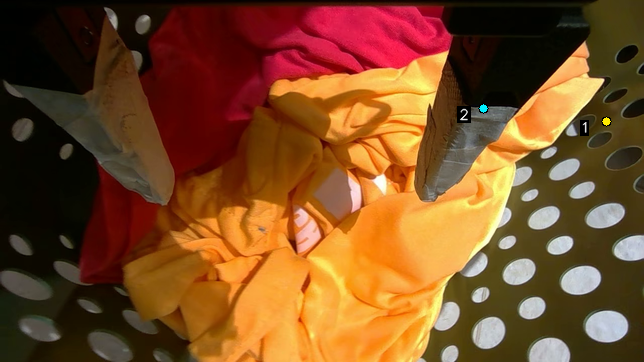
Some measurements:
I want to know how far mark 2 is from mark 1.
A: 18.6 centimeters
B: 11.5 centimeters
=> A
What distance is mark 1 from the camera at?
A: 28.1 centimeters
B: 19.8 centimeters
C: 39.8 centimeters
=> B
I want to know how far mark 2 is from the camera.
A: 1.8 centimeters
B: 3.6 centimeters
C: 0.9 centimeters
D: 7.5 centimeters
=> D
